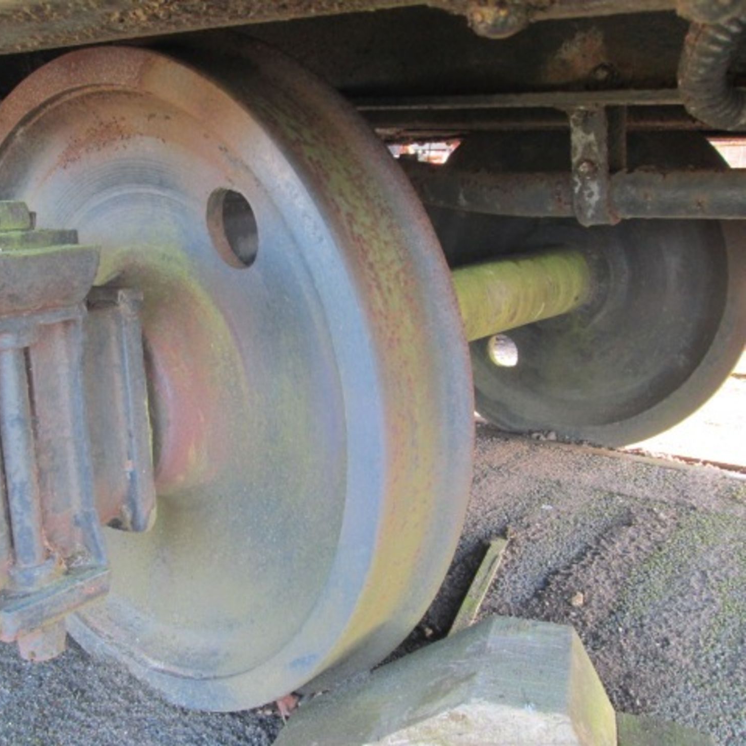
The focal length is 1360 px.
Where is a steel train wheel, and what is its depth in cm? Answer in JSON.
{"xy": [257, 362], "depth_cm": 193.7}
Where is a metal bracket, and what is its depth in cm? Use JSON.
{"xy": [591, 166], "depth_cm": 229.2}
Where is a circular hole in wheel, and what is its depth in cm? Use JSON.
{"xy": [233, 227], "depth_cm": 207.1}
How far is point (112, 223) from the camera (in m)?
2.10
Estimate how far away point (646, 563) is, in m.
2.68
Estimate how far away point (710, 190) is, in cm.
227.2
